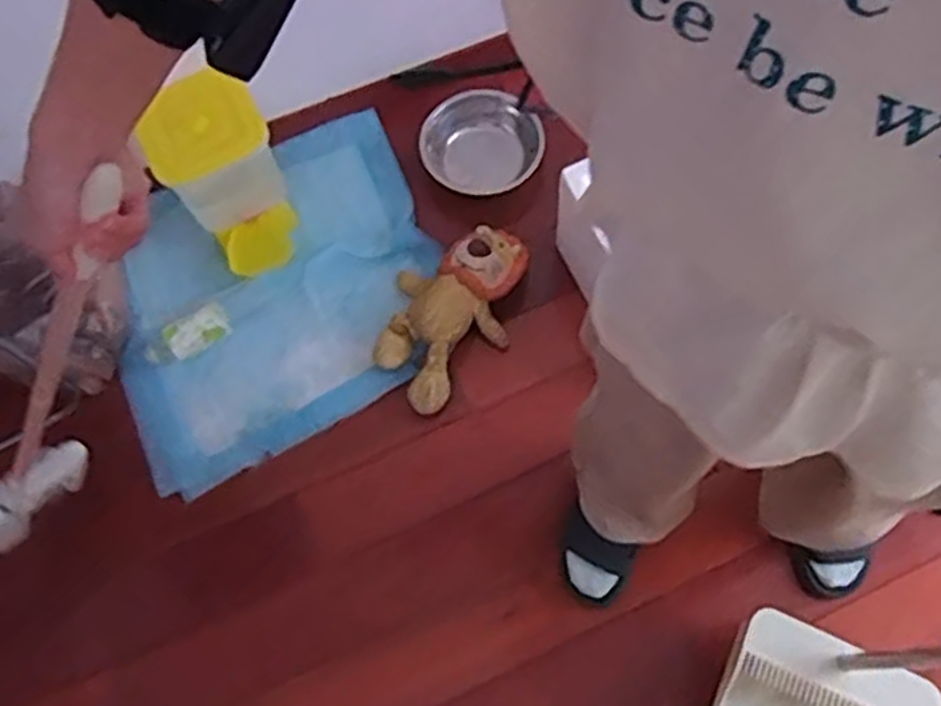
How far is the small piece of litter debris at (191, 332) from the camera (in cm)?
137.5
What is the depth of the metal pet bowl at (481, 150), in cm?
148.6
